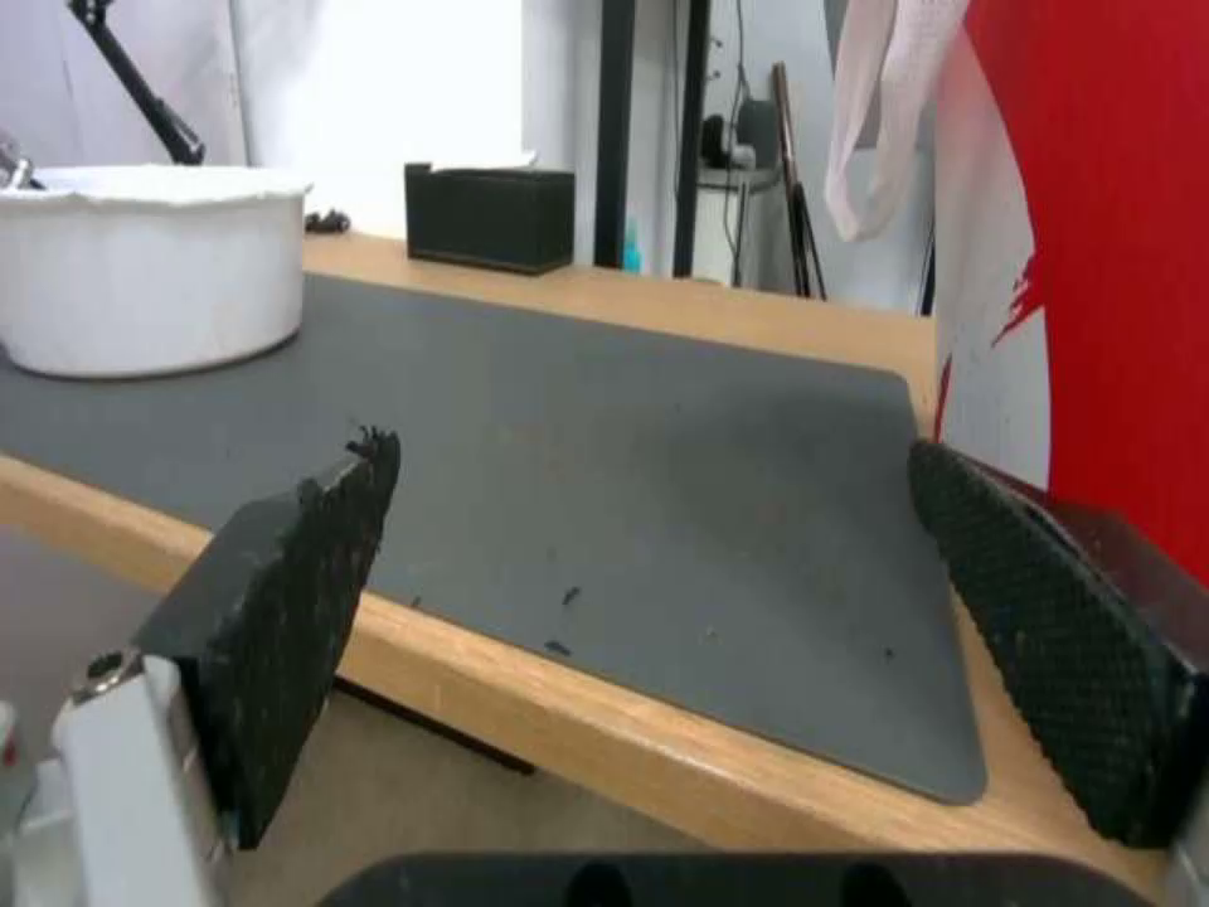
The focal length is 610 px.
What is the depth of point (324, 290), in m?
0.68
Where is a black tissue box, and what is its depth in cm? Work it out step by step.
Position in the image: (489, 218)
Opposite edges: (407, 215), (573, 223)
Size in the image = sqrt((573 - 407)^2 + (223 - 215)^2) = 166 px
Physical size: about 22.9 cm
Depth = focal length * physical size / size in the image = 610 * 22.9 / 166 = 84.2 cm
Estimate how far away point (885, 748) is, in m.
0.21
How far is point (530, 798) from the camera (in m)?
1.23
